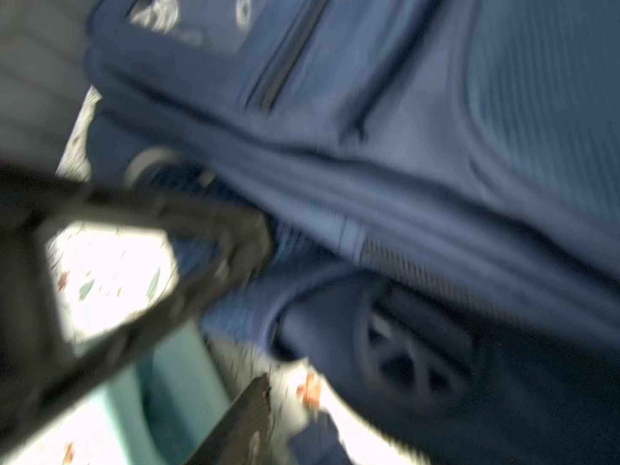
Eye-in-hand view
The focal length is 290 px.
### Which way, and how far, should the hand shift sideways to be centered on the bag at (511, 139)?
3.4 cm to the right

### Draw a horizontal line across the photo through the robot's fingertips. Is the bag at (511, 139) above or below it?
above

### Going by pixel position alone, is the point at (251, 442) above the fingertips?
no

